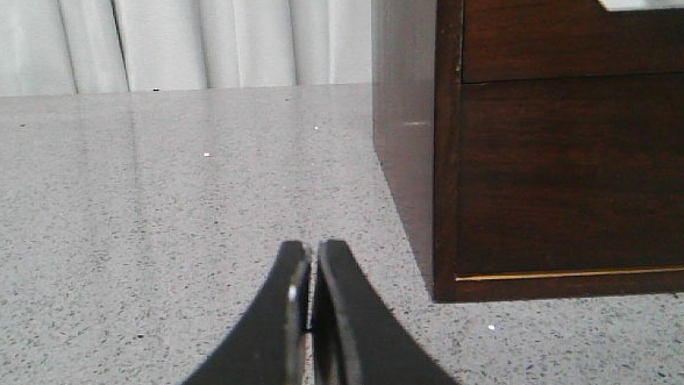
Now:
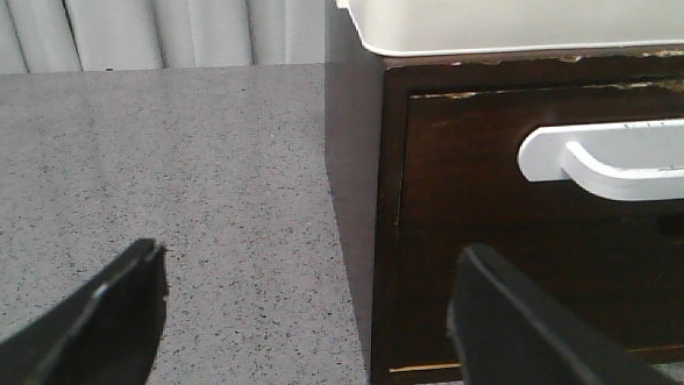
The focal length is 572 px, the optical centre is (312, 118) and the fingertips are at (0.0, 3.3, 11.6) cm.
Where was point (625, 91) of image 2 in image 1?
out of view
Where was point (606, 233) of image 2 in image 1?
out of view
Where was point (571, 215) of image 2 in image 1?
[662, 64]
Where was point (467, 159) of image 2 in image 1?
out of view
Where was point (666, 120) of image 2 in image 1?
out of view
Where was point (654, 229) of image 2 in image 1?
out of view
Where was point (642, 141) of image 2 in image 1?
out of view
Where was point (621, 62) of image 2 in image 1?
out of view
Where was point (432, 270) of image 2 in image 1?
[501, 136]
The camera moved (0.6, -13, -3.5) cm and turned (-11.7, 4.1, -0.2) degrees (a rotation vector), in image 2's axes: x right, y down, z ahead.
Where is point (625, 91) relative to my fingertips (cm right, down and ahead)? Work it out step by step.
In image 1: out of view, so can't triangulate
Depth: about 26.9 cm
Right of the camera: about 14.5 cm
Down from the camera: about -1.3 cm
From the fingertips = (right, down, depth) - fingertips = (14.5, -1.3, 26.9) - (0.0, 3.3, 11.6) = (14.5, -4.6, 15.3) cm
Would the fingertips close on that exact spot? no
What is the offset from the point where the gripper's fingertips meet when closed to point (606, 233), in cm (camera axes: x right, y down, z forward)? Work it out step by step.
In image 1: out of view, so can't triangulate
Depth: about 30.8 cm
Right of the camera: about 15.6 cm
Down from the camera: about 6.1 cm
From the fingertips = (right, down, depth) - fingertips = (15.6, 6.1, 30.8) - (0.0, 3.3, 11.6) = (15.6, 2.8, 19.2) cm
Would the fingertips close on that exact spot? no
